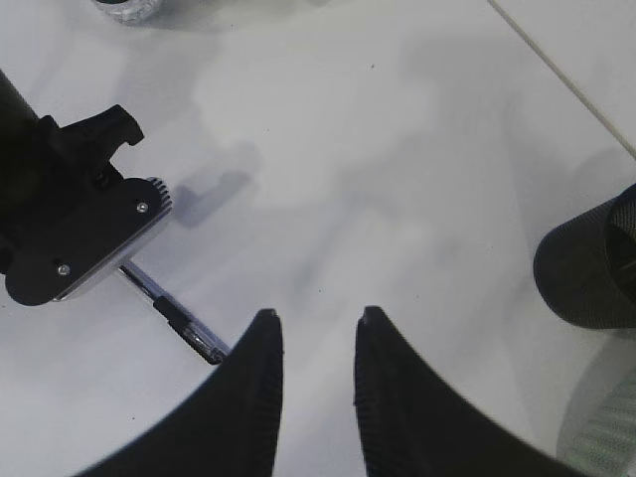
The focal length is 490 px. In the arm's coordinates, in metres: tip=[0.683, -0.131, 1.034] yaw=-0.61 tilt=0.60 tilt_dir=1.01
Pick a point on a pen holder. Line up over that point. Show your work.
Pen holder: pixel (586, 258)
Where the gripper would land: (322, 311)
Error right in the image ≈ 0.153 m
Error up in the image ≈ 0.029 m
Image right, in the arm's axes = (cos(yaw), sin(yaw)) = (cos(-0.61), sin(-0.61)) = (0.820, -0.573)
Image up, in the arm's axes = (-sin(yaw), cos(yaw)) = (0.573, 0.820)
Move = error right * image right + error up * image up = 0.153 * (0.820, -0.573) + 0.029 * (0.573, 0.820) = (0.142, -0.064) m
Target = tip + move = (0.683, -0.131) + (0.142, -0.064) = (0.825, -0.195) m
Distance to move = sqrt(0.142^2 + (-0.064)^2) = 0.156 m
Lined up to begin with (within 0.02 m)? 0.156 >= 0.02, so no
